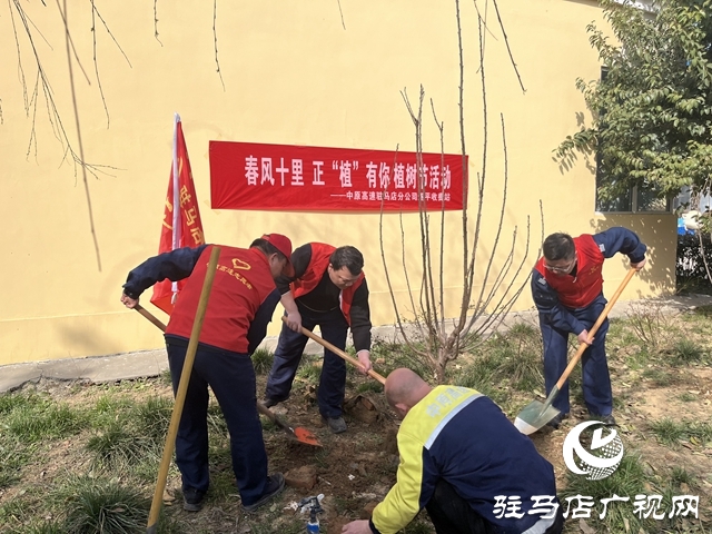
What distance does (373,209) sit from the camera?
19.9ft

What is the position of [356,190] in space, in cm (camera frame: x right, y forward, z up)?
(1, 595, 88)

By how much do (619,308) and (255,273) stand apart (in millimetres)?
6188

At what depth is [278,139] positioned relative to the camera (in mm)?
5531

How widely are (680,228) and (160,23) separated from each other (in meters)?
13.0

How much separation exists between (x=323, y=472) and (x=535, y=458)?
5.26 feet

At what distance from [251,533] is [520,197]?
555 centimetres

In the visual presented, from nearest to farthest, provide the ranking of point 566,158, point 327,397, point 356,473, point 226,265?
point 226,265, point 356,473, point 327,397, point 566,158

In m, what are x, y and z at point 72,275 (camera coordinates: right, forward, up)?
(-2.70, 4.89, -0.08)

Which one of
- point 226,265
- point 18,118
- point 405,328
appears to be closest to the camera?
point 226,265

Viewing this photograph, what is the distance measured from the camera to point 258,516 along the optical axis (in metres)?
2.74

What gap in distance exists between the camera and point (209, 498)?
112 inches

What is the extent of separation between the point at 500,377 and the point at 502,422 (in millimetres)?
2840

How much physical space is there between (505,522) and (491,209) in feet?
17.0

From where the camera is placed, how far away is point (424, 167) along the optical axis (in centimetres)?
624

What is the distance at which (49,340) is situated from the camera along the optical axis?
4840mm

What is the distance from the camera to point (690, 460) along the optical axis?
3283mm

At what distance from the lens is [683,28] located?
606 cm

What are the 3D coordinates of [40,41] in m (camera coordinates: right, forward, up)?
(-2.86, 4.64, 2.04)

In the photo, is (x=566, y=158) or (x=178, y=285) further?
(x=566, y=158)

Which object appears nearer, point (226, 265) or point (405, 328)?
point (226, 265)

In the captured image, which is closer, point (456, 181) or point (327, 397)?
point (327, 397)

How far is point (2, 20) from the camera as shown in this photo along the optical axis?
176 inches
